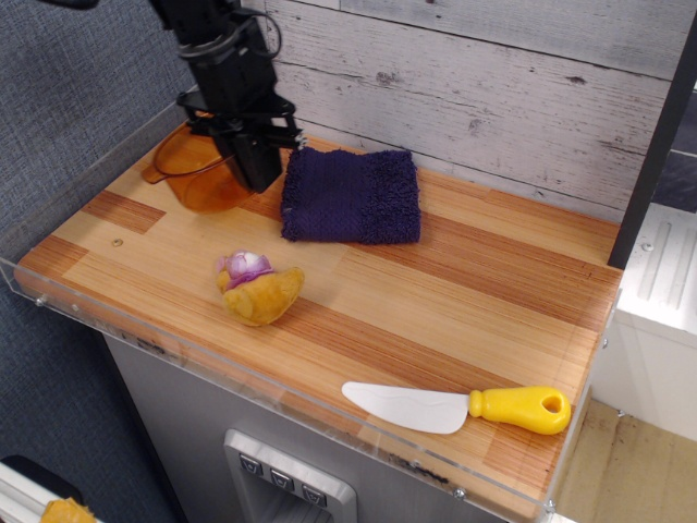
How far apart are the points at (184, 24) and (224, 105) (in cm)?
5.5
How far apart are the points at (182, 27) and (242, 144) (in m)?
0.081
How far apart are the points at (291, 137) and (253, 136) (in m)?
0.028
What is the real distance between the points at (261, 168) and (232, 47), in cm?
8.1
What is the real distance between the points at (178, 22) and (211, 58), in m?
0.027
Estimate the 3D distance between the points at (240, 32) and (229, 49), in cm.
1.4
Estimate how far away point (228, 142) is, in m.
0.450
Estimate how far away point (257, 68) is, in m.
0.430
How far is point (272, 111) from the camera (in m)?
0.413
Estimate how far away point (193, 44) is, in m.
0.398
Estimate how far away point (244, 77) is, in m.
0.422
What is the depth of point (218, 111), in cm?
43.1
